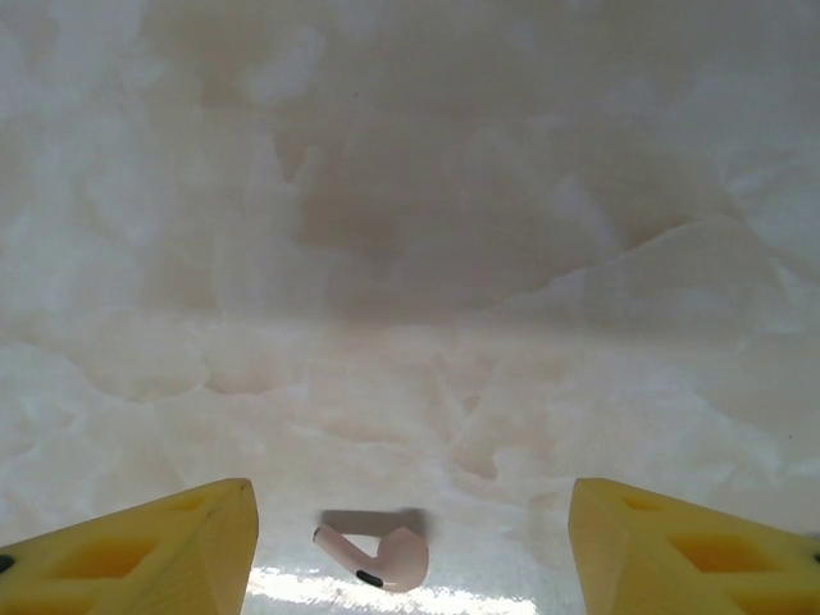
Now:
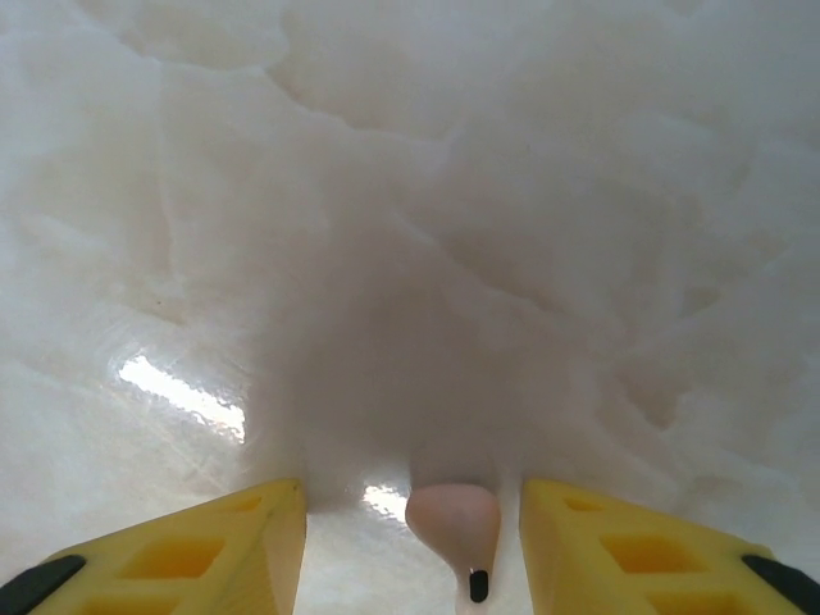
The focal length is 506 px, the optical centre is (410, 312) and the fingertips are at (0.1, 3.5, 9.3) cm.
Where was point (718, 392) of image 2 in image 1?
[511, 446]
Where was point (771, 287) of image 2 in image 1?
[504, 381]
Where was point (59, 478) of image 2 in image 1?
out of view
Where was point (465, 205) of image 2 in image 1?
[327, 407]
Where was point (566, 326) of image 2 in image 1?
[410, 446]
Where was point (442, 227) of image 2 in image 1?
[320, 423]
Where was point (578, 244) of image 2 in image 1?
[393, 402]
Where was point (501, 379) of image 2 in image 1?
[391, 489]
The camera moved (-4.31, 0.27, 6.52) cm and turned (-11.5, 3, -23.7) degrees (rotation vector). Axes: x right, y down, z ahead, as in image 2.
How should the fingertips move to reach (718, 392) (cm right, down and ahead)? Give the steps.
Match in image 1: (511, 446)
Lens distortion: small
Without the rotation = (511, 446) rotated by (11.5, -3, 23.7) degrees = (442, 366)
Parallax in x = 442 - 718 = -276 px
Pixels from centre = 442 - 410 = 32 px
Depth = (focal length * move right - pixels from centre * move ahead) / parallax = (506 * (-4.31) - 32 * 6.52) / (-276) = (-2180.86 - 208.64) / (-276) = -2389.5 / (-276) = 8.7 cm
Right of the camera = (x - centre x) * depth / focal length = (718 - 410) * 8.7 / 506 = 5.3 cm
Down from the camera = (y - centre y) * depth / focal length = (392 - 312) * 8.7 / 506 = 1.4 cm
Offset = (right, down, depth) - fingertips = (5.3, 1.4, 8.7) - (0.1, 3.5, 9.3) = (5.2, -2.1, -0.6) cm
Would the fingertips close on that exact spot? no
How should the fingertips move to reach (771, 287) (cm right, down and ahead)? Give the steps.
Match in image 1: (504, 381)
Lens distortion: small
Without the rotation = (504, 381) rotated by (11.5, -3, 23.7) degrees = (462, 308)
Parallax in x = 462 - 771 = -309 px
Pixels from centre = 462 - 410 = 52 px
Depth = (focal length * move right - pixels from centre * move ahead) / parallax = (506 * (-4.31) - 52 * 6.52) / (-309) = (-2180.86 - 339.04) / (-309) = -2519.9 / (-309) = 8.2 cm
Right of the camera = (x - centre x) * depth / focal length = (771 - 410) * 8.2 / 506 = 5.9 cm
Down from the camera = (y - centre y) * depth / focal length = (287 - 312) * 8.2 / 506 = -0.4 cm
Offset = (right, down, depth) - fingertips = (5.9, -0.4, 8.2) - (0.1, 3.5, 9.3) = (5.8, -3.9, -1.1) cm
Would the fingertips close on that exact spot? no
